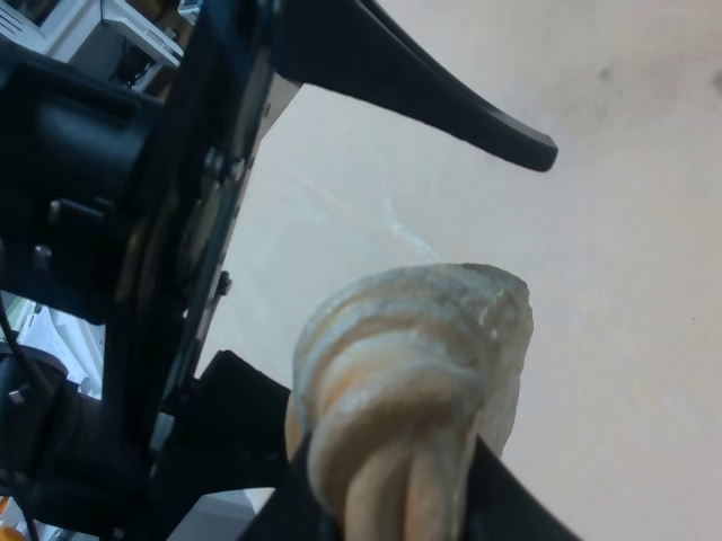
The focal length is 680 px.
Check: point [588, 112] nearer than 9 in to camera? No.
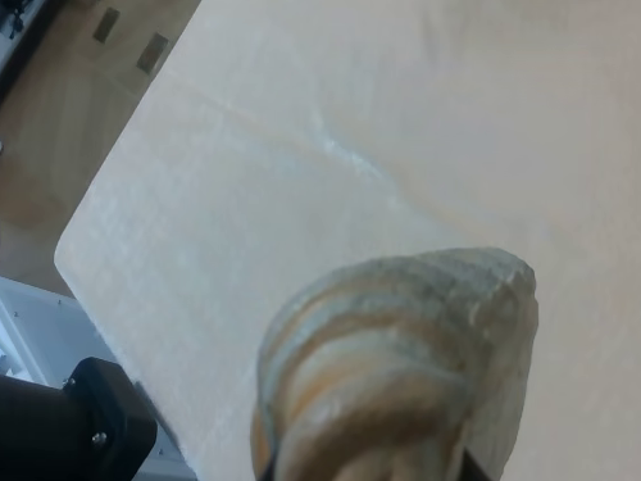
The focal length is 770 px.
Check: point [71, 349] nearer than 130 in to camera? Yes.
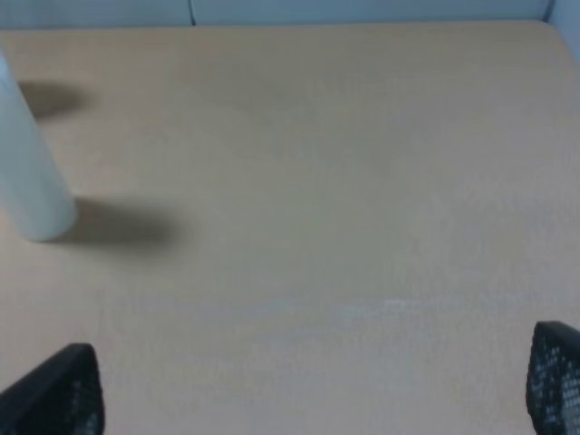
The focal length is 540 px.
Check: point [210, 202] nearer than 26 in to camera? Yes.
